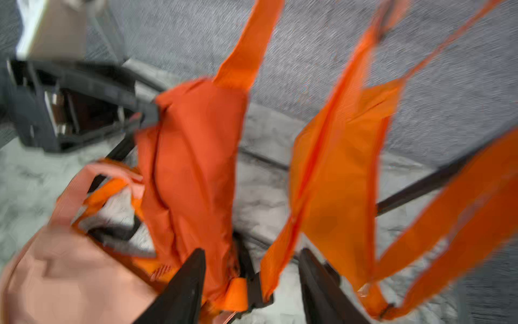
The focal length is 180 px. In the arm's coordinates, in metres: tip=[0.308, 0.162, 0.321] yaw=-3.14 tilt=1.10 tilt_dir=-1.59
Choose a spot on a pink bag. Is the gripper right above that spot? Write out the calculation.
Pink bag: pixel (63, 282)
Where the gripper would land: (245, 287)
Gap right in the image ≈ -0.269 m
Gap up in the image ≈ 0.001 m
Image right, in the arm's axes = (cos(yaw), sin(yaw)) = (cos(-3.14), sin(-3.14)) = (-1.000, -0.002)
Image up, in the arm's axes = (-sin(yaw), cos(yaw)) = (0.002, -1.000)
Move = gap right · image right + gap up · image up = -0.269 · (-1.000, -0.002) + 0.001 · (0.002, -1.000) = (0.269, 0.000) m
Goal = tip + move = (0.308, 0.162) + (0.269, 0.000) = (0.577, 0.162) m
Length of the move = √(0.269² + 0.000²) = 0.269 m
Lined up (within 0.02 m)? 0.269 ≥ 0.02, so no
